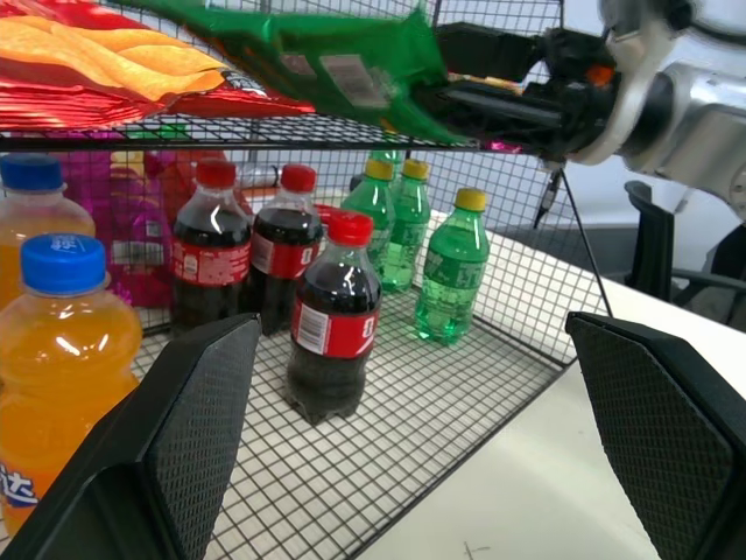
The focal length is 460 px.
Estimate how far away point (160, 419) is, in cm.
6.1
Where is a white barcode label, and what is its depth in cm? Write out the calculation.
Position in the image: (315, 323)
Edge pixels: (299, 328), (327, 331)
Apparent size = sqrt((327 - 299)**2 + (331 - 328)**2) = 28 px
True size ~ 2.0 cm
Distance = focal length * true size / apparent size = 460 * 2.0 / 28 = 32.9 cm
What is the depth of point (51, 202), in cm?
25.4
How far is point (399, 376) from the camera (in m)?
0.409
